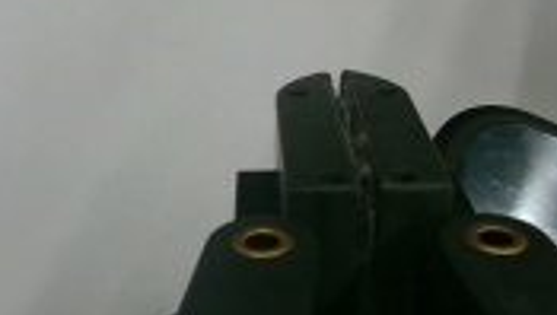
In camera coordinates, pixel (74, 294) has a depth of 188 mm.
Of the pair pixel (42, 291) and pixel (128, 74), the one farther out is pixel (128, 74).
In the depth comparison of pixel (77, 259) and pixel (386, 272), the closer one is pixel (386, 272).
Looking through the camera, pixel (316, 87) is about 120 mm away.
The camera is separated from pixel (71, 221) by 199 mm.
